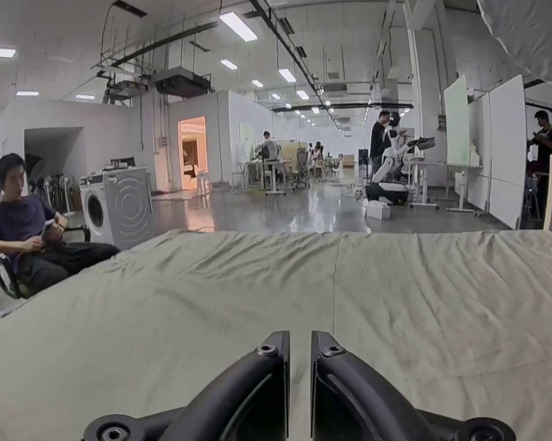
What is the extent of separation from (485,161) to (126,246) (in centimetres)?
463.1

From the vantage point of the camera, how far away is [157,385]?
31.7 cm

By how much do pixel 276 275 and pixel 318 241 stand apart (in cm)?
31.3

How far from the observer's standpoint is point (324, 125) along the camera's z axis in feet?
22.756

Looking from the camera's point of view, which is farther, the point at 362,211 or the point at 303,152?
the point at 303,152

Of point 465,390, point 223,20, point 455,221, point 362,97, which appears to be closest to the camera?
point 465,390

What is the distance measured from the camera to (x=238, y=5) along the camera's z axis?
3.666m

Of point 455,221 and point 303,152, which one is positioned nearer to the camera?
point 455,221

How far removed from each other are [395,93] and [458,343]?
765.7 centimetres

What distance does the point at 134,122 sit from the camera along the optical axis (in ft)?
21.600

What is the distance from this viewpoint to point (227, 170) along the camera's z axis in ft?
23.501

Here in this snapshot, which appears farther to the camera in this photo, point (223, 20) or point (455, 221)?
point (223, 20)

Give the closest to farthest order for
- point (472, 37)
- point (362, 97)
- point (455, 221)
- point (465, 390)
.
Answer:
point (465, 390) < point (455, 221) < point (472, 37) < point (362, 97)

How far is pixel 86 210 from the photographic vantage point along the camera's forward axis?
2.274m

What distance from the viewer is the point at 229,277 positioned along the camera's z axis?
699mm

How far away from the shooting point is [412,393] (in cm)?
26.7

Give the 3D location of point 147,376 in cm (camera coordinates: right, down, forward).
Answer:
(-21.8, 25.4, 33.5)

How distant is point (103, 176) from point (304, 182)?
17.019ft

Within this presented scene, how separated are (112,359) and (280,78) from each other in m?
8.274

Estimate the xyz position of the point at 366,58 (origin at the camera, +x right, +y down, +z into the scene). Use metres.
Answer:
(2.624, -4.968, 6.349)

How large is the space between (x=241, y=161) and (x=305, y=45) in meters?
4.065

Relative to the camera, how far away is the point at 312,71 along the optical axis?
280.21 inches

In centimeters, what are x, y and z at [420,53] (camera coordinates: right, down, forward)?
(328.4, -399.6, 444.1)
